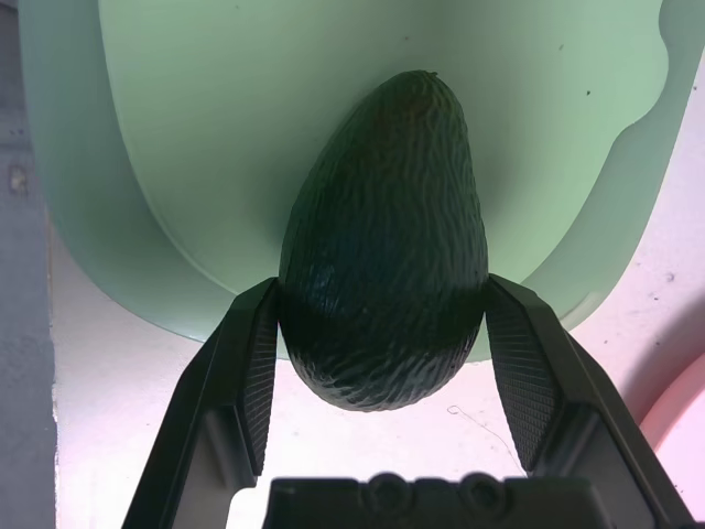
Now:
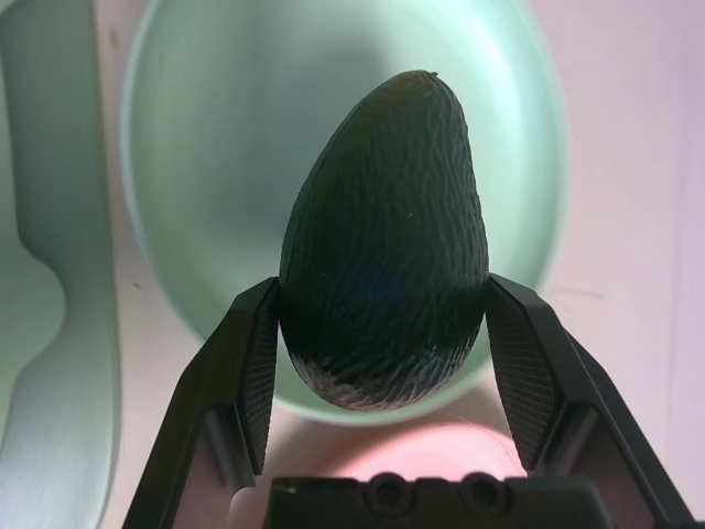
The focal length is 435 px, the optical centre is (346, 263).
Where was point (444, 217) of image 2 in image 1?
moved
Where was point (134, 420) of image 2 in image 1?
[666, 208]
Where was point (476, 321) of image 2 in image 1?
on the gripper
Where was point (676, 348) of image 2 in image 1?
out of view
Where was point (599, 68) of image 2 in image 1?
out of view
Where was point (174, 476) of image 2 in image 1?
on the gripper
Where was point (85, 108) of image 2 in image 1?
out of view
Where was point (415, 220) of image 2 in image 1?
moved
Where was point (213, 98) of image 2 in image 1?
out of view
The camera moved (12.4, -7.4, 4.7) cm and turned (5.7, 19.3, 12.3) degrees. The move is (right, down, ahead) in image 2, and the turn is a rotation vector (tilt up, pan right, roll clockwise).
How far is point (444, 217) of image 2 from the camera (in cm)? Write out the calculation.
In image 1: it moved, so can't triangulate
Depth by eye ≈ 10.0 cm
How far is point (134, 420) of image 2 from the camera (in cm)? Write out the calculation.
In image 1: (666, 208)
Lens distortion: small
With the camera's turn undone = (666, 208) rotated by (-5.7, -19.3, -12.3) degrees = (467, 215)
Parallax in x = 467 − 134 = 333 px
Pixels from centre = 467 − 346 = 121 px
Depth = (focal length × move right − pixels from centre × move ahead) ÷ parallax = (435 × 12.4 − 121 × 4.7) ÷ 333 = (5394 − 568.7) ÷ 333 = 4825.3 ÷ 333 = 14.5 cm
